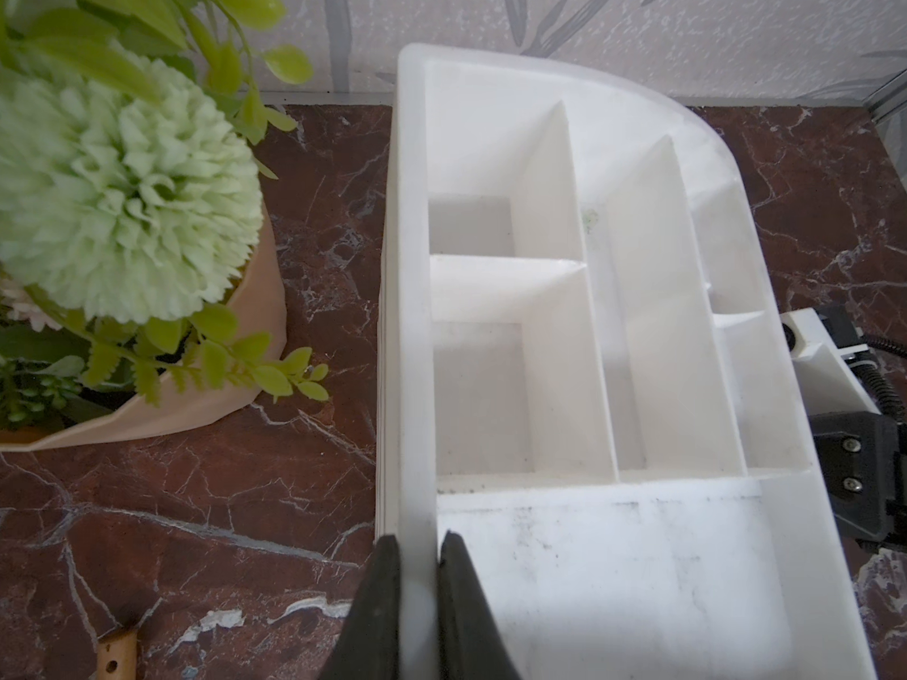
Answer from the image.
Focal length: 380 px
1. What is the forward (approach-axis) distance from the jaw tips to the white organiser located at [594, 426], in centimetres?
3.7
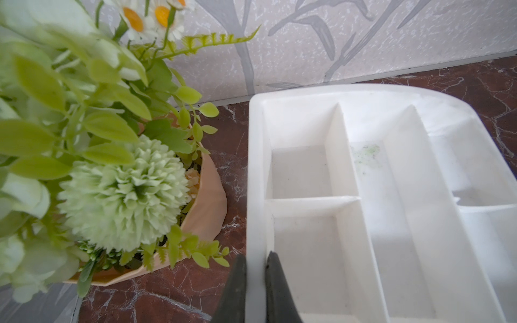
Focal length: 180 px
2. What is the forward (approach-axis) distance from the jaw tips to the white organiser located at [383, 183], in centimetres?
6.4
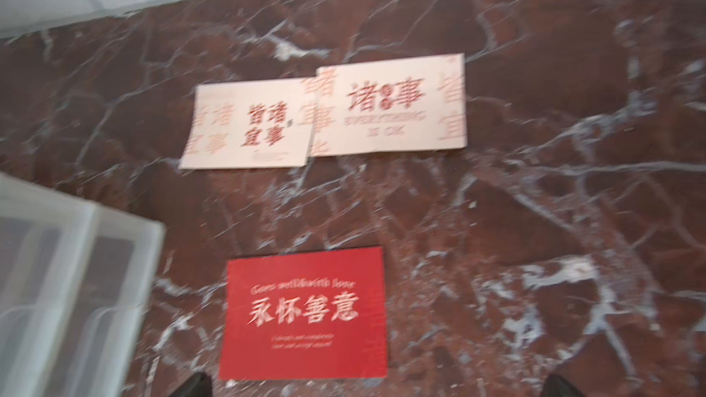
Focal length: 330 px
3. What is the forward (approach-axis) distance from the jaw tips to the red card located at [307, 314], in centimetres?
14.5
